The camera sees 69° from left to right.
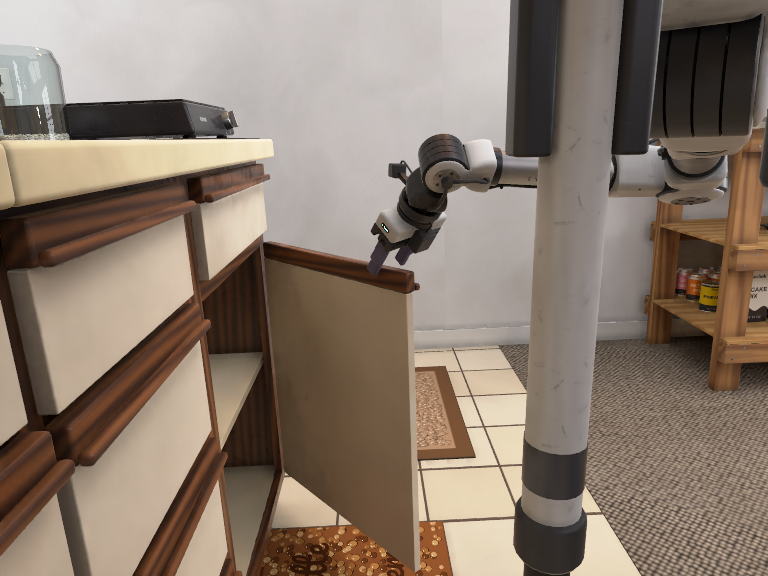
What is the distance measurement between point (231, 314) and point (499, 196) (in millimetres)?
1364

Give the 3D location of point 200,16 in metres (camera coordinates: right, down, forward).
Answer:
(-0.690, -1.021, 2.113)

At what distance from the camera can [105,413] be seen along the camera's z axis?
470 millimetres

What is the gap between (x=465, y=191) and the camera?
2306 millimetres

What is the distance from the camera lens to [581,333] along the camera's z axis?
39.9cm

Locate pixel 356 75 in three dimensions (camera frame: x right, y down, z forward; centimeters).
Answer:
(-10.7, -82.4, 218.1)

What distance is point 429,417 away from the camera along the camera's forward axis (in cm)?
185.1

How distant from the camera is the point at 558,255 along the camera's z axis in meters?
0.387

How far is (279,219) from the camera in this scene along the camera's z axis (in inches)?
91.19

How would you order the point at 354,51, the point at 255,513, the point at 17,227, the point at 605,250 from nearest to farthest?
the point at 17,227 → the point at 255,513 → the point at 354,51 → the point at 605,250

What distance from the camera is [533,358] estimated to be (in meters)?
0.421

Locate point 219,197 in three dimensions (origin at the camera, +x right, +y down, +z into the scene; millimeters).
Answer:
(-236, -130, 807)

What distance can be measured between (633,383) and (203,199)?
1781 millimetres

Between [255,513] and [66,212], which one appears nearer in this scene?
[66,212]

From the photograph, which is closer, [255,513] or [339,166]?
[255,513]

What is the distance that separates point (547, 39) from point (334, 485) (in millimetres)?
1069

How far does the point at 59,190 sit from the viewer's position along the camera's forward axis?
38.7 centimetres

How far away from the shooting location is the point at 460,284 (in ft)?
7.895

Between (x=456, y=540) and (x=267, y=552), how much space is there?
431mm

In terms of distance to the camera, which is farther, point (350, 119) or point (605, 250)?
point (605, 250)

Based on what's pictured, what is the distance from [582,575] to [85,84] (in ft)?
7.584

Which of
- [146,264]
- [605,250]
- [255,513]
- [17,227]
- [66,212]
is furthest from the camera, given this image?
[605,250]

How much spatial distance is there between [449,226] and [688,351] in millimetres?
1109
